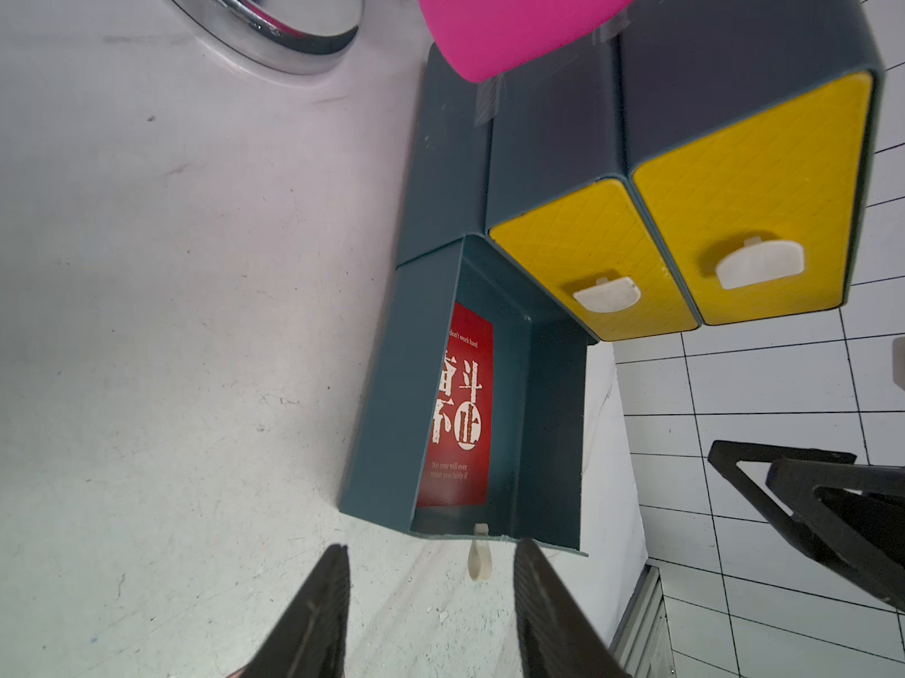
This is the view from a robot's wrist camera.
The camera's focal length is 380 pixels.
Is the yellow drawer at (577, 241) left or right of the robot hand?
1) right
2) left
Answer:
1
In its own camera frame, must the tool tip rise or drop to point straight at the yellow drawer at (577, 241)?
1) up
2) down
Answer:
1
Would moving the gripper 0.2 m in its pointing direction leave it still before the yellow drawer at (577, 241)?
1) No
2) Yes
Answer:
1
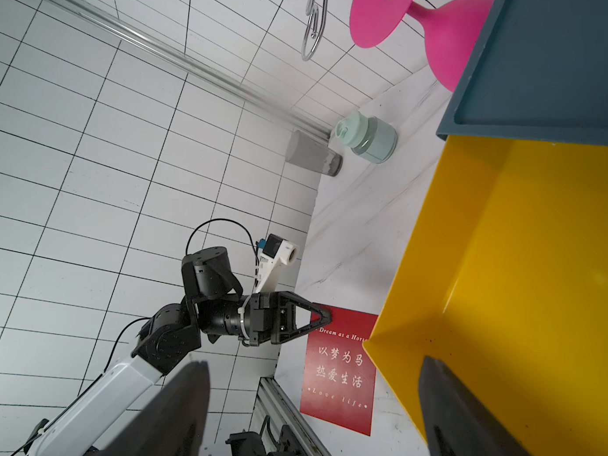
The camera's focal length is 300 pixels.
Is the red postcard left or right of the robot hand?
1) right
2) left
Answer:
1
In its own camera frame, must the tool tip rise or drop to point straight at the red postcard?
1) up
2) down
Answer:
2
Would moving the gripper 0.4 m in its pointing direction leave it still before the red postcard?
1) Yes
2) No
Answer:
2
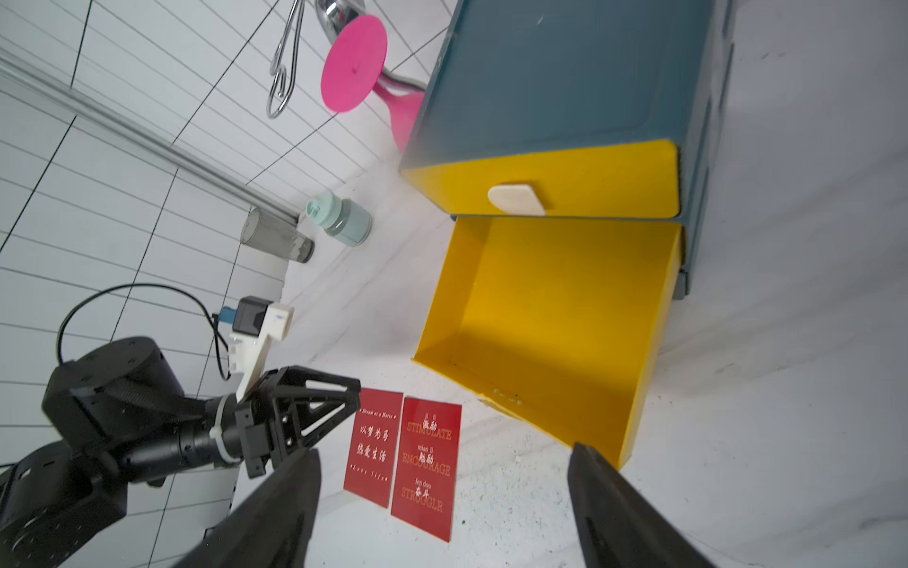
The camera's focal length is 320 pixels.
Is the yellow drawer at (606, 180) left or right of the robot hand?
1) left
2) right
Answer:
2
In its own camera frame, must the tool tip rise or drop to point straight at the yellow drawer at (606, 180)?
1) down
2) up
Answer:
2
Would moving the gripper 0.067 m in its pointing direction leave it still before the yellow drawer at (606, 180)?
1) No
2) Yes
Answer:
2
